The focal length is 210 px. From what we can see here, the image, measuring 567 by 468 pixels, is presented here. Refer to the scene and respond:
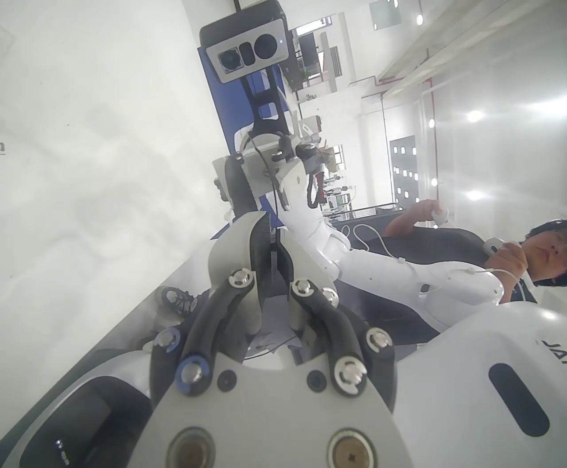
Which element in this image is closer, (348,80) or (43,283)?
(43,283)

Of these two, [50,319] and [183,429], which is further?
[50,319]

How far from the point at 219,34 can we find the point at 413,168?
7.44 m

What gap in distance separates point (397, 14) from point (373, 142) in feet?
10.12

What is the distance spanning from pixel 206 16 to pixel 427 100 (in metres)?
6.06

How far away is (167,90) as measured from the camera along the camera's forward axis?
0.41 meters

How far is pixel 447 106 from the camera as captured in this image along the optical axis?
4915 mm

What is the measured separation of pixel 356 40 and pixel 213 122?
6.71m

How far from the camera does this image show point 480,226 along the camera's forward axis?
187.07 inches

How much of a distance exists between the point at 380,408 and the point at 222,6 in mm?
4345

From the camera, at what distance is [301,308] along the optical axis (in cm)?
8.4

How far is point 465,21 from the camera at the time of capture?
3.74 meters

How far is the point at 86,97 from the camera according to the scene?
0.830 ft

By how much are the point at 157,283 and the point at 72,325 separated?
0.12 meters

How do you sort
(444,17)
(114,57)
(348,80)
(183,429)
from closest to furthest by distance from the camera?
(183,429)
(114,57)
(444,17)
(348,80)

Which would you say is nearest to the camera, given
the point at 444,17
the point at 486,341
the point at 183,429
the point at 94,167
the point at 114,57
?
the point at 183,429

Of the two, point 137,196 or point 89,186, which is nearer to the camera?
point 89,186

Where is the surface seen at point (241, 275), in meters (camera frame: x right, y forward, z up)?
(-0.014, 0.090, -0.018)

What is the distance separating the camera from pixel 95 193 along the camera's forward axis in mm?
251

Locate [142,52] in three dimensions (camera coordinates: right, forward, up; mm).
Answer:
(-241, 358, 327)

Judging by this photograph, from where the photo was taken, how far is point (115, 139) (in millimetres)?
288

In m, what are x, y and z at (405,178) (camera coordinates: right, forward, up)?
(3.885, 6.204, 1.636)

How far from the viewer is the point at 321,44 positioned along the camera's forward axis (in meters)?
5.13
